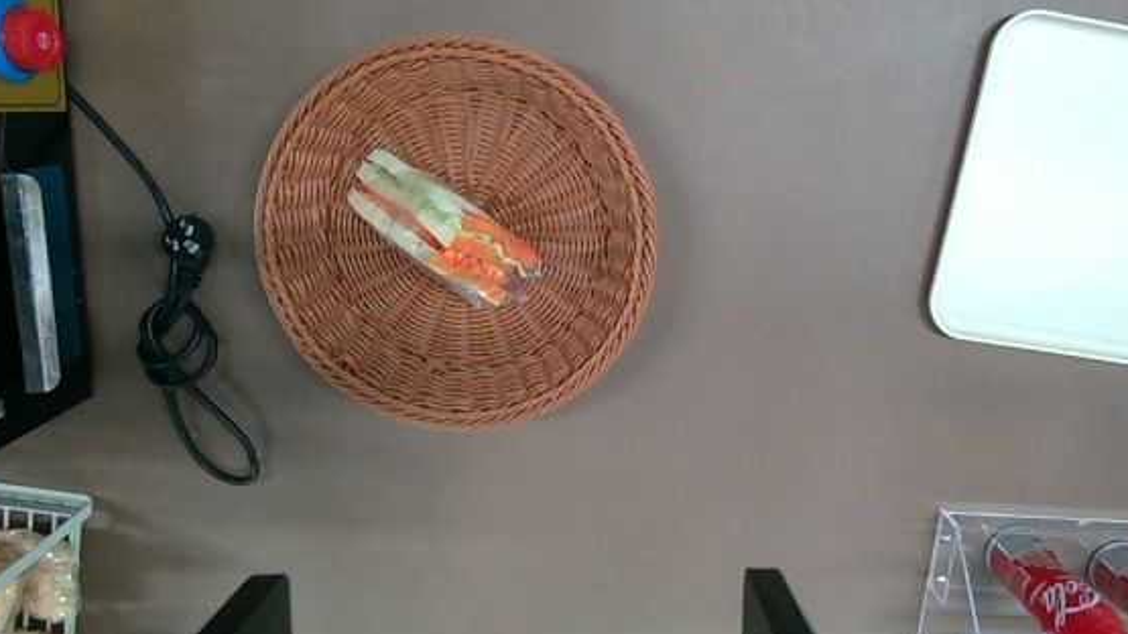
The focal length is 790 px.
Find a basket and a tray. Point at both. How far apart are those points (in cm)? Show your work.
Basket: pixel (482, 114), depth: about 59.7 cm
Tray: pixel (1108, 232), depth: about 64.3 cm
Gap in the image plane: about 51.2 cm
Depth gap = 64.3 - 59.7 = 4.6 cm
Straight-line distance = sqrt(gap in the image plane^2 + depth gap^2) = sqrt(51.2^2 + 4.6^2) = 51.4 cm
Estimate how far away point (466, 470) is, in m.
0.67
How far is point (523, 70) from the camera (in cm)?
56.2
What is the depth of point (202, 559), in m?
0.68
